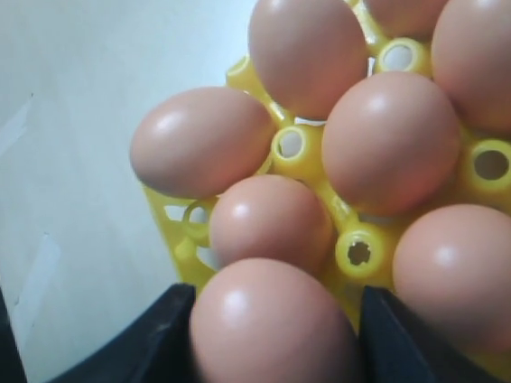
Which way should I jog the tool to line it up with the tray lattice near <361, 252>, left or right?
My answer: right.
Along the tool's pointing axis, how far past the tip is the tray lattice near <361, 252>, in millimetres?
Close to 30 mm.
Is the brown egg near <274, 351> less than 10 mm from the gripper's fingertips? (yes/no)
No.
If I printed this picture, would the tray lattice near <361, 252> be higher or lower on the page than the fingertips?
In the picture, the tray lattice near <361, 252> appears higher than the fingertips.
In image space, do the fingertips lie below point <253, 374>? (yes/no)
No.
